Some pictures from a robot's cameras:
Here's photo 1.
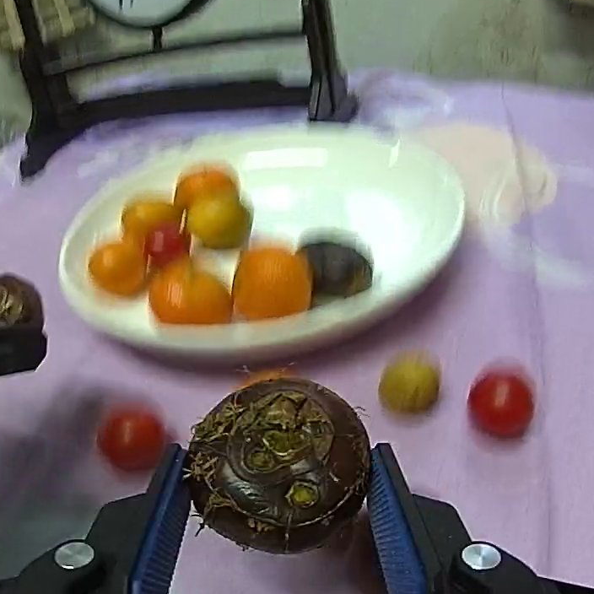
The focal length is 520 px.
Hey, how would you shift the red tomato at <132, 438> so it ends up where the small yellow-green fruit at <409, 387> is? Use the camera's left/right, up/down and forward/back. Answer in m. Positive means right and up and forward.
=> (0.117, 0.022, 0.004)
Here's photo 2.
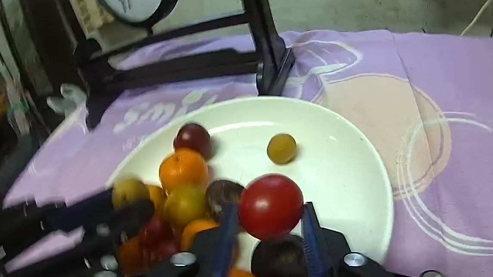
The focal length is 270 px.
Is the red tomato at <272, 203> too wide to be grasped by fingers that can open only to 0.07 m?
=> no
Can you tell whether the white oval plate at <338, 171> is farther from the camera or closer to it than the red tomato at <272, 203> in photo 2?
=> farther
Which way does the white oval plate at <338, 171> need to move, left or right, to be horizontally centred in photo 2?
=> left
